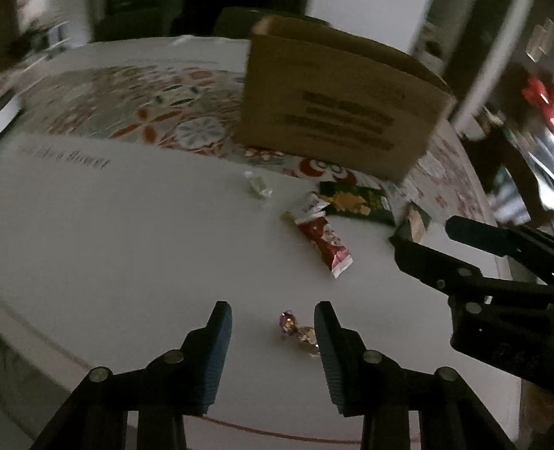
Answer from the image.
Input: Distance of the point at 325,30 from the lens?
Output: 29 cm.
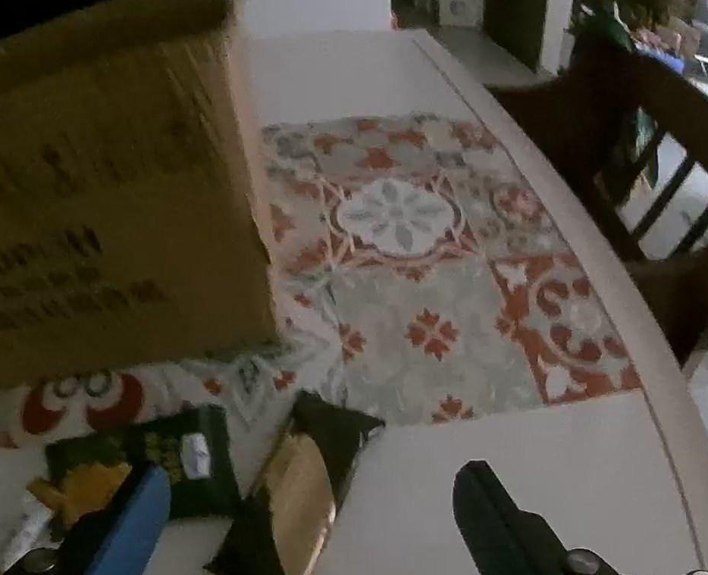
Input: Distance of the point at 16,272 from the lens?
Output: 15 cm.
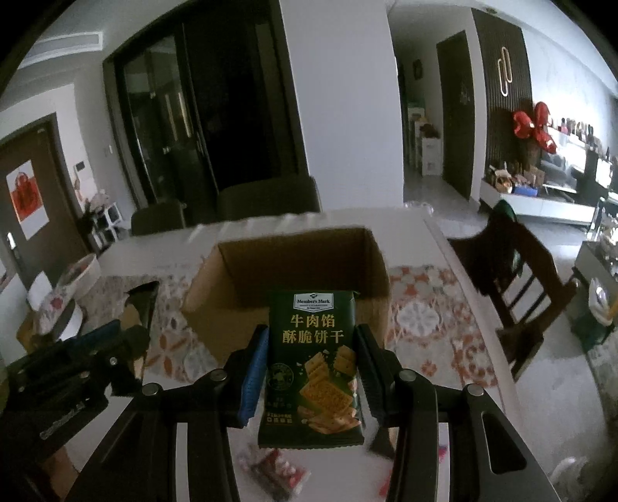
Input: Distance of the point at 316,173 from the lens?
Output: 138 cm.
